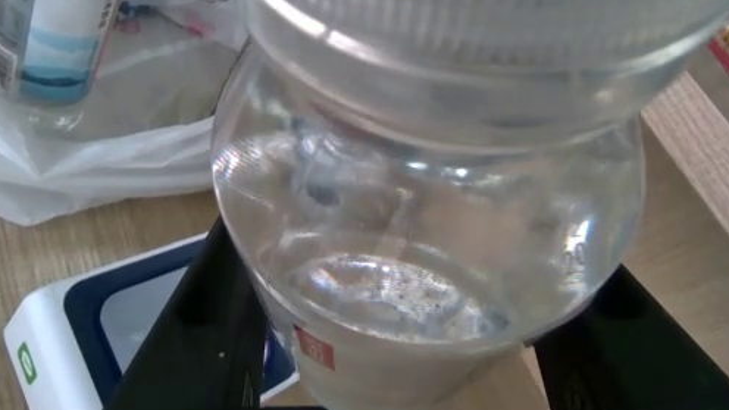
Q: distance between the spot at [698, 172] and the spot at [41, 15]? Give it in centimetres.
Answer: My estimate is 31.0 centimetres.
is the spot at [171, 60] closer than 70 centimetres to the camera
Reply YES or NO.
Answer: YES.
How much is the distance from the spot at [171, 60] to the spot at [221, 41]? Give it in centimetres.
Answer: Approximately 5.7 centimetres.
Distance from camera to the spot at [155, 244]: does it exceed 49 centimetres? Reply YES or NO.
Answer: NO.
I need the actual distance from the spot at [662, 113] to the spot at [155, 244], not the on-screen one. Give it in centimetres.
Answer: My estimate is 28.3 centimetres.
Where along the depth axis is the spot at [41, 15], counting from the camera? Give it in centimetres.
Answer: Looks like 21.4 centimetres.
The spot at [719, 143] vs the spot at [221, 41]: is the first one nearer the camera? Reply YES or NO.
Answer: YES.
